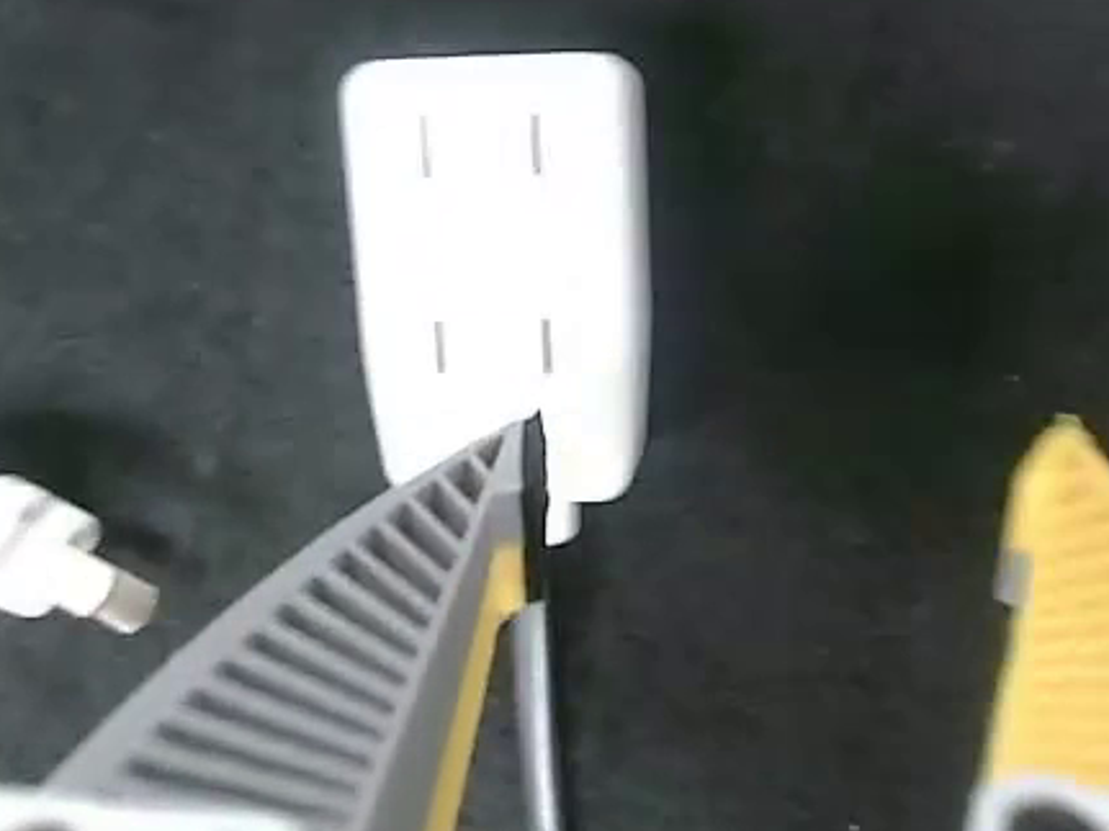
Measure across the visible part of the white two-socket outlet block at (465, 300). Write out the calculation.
Physical size ≈ 3.4 cm
Opposite edges: (359, 304), (650, 294)
Size in pixels = √((650 − 359)² + (304 − 294)²) = 291 px
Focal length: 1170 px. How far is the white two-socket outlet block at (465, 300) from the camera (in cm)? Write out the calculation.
Depth = focal length × physical size ÷ size in pixels = 1170 × 3.4 ÷ 291 = 13.7 cm
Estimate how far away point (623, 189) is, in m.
0.129
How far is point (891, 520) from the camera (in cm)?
14.7
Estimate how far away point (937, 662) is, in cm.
14.8
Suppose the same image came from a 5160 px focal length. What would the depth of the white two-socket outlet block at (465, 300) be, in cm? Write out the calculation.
Depth = focal length × physical size ÷ size in pixels = 5160 × 3.4 ÷ 291 = 60.3 cm
